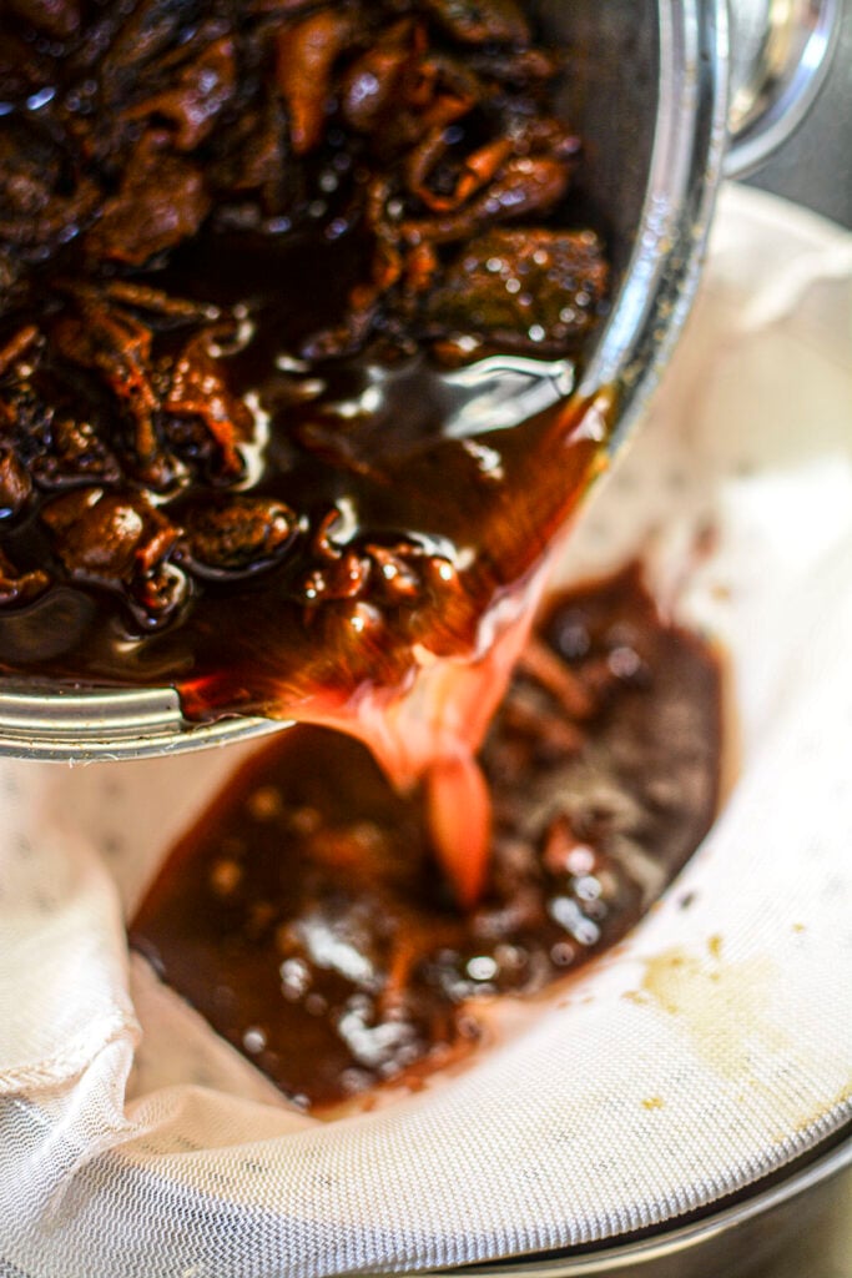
Query: If you measured straight from the spot at <265, 382> to the cooked date piece at <523, 288> with a ruler, what would you get? Roughly is fine.
Result: Estimated: 2 inches.
Query: Depth estimate for the cooked date piece at <523, 288>, please. Roughly is fine.
Result: It's 14 inches away.
Query: From where this photo was taken, how far away is the spot at <112, 24>? Roughly is fine.
Result: It's 14 inches away.
Query: What is the depth value of the spot at <265, 382>? Roughly is fine.
Result: Roughly 14 inches from the viewpoint.
Query: If I'm looking through this camera, how far away is the spot at <574, 1080>? Roughly is fine.
Result: Somewhere near 13 inches.
